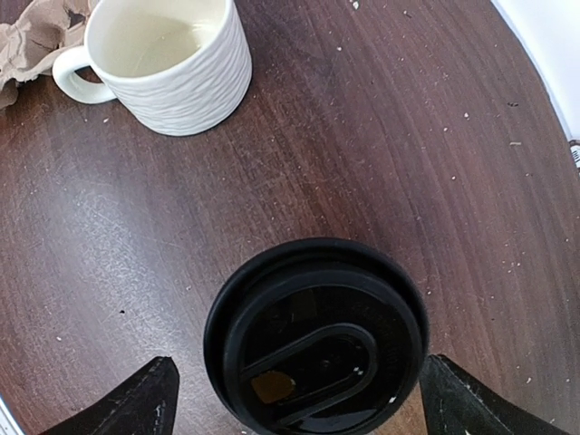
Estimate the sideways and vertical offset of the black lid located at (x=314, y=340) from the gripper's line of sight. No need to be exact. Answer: Right by 1 cm and up by 1 cm
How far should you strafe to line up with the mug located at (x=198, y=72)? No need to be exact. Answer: Left by 5 cm
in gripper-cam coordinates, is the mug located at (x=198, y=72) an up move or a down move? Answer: Up
